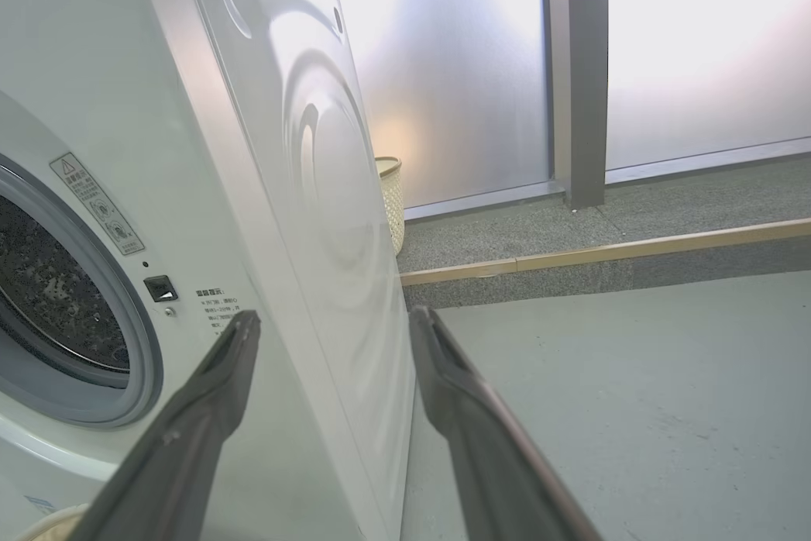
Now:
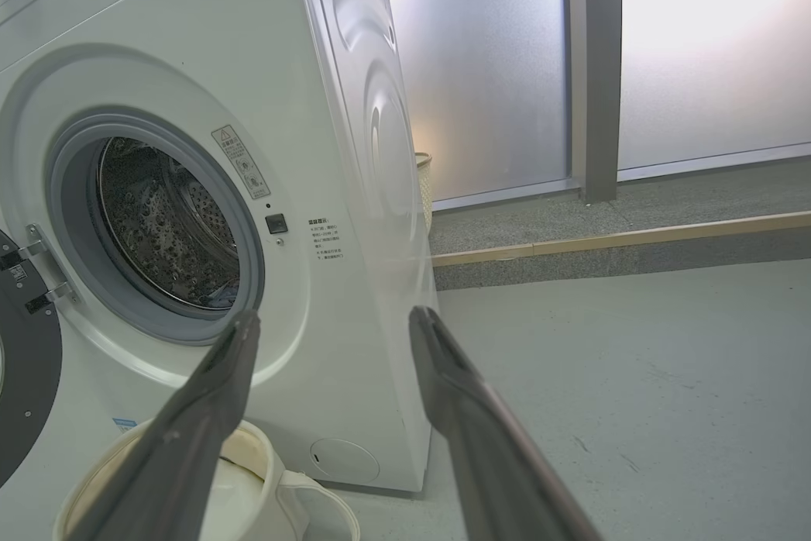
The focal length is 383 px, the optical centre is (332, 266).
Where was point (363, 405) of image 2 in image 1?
[306, 509]
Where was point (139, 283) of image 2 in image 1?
[30, 342]
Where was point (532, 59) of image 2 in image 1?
[510, 51]
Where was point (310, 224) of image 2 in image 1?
[199, 296]
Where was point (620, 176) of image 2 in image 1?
[608, 177]
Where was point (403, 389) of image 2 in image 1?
[357, 485]
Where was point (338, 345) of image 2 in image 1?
[263, 443]
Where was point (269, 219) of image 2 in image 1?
[150, 283]
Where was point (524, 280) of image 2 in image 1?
[508, 299]
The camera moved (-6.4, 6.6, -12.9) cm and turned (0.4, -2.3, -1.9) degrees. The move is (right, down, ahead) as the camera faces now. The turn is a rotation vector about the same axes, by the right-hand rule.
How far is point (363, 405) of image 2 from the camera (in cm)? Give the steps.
In image 1: (306, 509)
Lens distortion: small
Without the rotation = (306, 509) rotated by (-0.4, 2.3, 1.9) degrees = (313, 511)
Shift in y = 511 - 405 = 106 px
Pixels from centre = 511 - 266 = 245 px
Depth = (focal length * move down - pixels from centre * move ahead) / shift = (383 * 6.6 - 245 * (-12.9)) / 106 = (2527.8 - (-3160.5)) / 106 = 5688.3 / 106 = 53.7 cm
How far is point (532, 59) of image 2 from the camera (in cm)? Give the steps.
In image 1: (510, 51)
Lens distortion: small
Without the rotation = (510, 51) rotated by (-0.4, 2.3, 1.9) degrees = (535, 57)
Shift in x = 535 - 532 = 3 px, too small to triangulate
Depth ~ 112.3 cm
